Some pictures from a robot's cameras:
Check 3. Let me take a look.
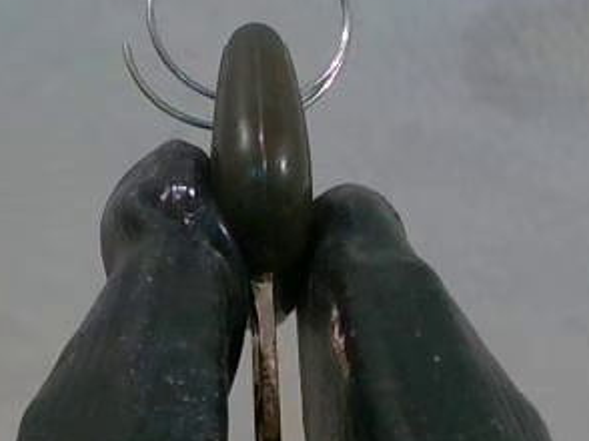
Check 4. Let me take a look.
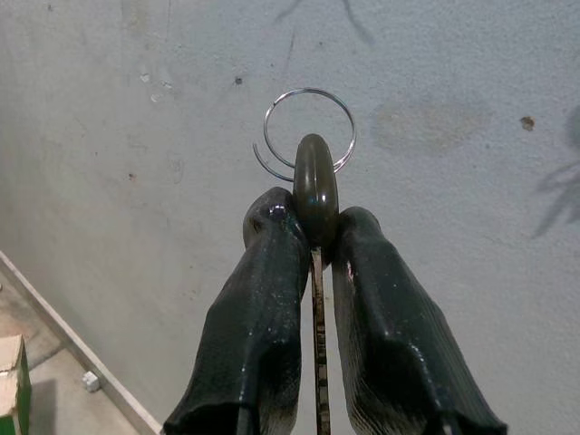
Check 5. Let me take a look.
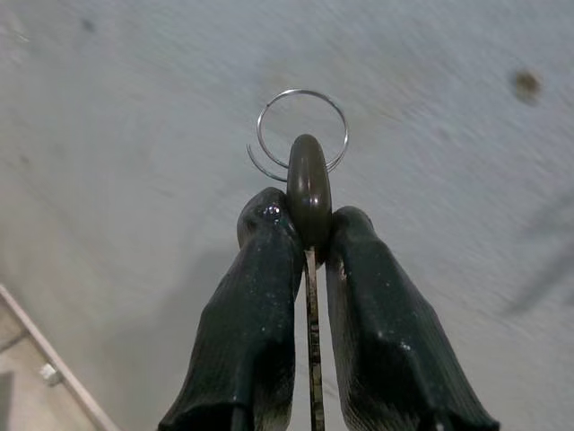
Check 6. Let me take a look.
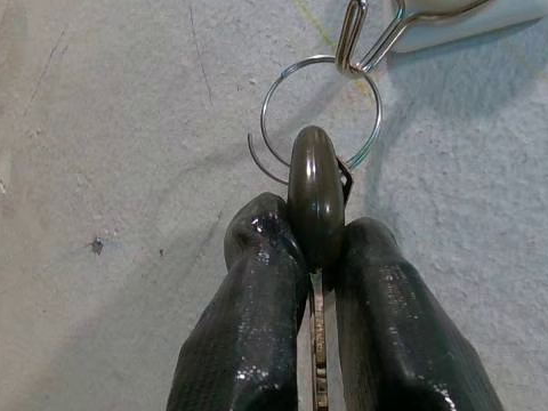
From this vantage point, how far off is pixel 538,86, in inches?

Its depth is about 3.9 inches.

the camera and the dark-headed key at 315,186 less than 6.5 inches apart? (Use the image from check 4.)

Yes

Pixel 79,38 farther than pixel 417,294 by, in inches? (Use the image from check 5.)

Pixel 79,38 is 7.7 inches farther back.

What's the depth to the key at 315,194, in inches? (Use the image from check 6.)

3.9 inches or so.

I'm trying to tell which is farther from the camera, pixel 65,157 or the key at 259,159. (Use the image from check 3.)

Pixel 65,157, I'd say.

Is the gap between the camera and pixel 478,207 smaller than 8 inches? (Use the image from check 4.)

No

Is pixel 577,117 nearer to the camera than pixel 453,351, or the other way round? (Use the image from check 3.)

Pixel 453,351 is closer.

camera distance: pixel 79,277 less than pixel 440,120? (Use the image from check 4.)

No

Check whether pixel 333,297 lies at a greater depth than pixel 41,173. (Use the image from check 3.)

No

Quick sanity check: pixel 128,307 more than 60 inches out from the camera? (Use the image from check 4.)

No

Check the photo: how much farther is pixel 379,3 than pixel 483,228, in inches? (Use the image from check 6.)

Estimated 0.8 inches.

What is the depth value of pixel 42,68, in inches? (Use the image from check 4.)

It's 23.3 inches away.

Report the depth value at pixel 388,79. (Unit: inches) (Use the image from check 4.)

It's about 10.4 inches away.

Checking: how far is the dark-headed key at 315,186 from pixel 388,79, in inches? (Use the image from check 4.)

They're about 8.0 inches apart.

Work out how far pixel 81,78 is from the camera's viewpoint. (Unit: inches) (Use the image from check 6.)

Looks like 8.4 inches.

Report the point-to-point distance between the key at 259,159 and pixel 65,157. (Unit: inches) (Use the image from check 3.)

The distance is about 10.4 inches.

